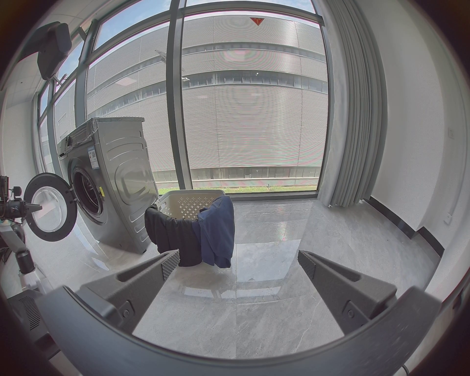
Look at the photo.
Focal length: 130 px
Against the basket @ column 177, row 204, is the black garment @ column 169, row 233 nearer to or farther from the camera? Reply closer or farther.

Closer

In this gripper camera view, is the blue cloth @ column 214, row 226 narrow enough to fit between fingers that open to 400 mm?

Yep

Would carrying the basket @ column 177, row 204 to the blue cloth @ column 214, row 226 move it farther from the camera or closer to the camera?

Closer

